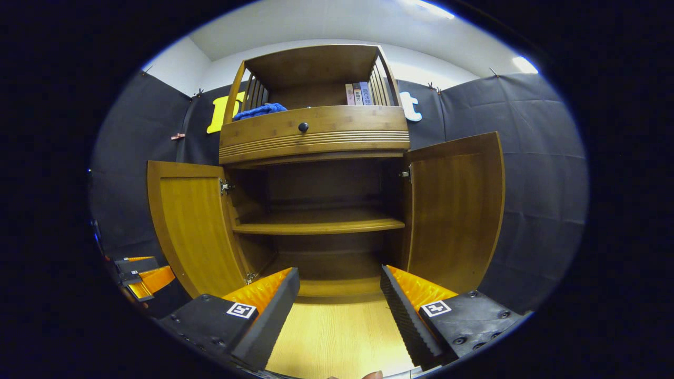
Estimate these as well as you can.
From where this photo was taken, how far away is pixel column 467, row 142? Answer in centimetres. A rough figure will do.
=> approx. 21 centimetres
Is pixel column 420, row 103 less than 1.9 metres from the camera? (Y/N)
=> Y
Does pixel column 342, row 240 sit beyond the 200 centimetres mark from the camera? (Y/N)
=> N
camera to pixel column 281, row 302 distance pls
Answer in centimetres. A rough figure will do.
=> approx. 9 centimetres
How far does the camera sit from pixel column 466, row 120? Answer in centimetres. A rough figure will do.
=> approx. 81 centimetres
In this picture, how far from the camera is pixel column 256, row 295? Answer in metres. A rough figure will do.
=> approx. 0.09 metres
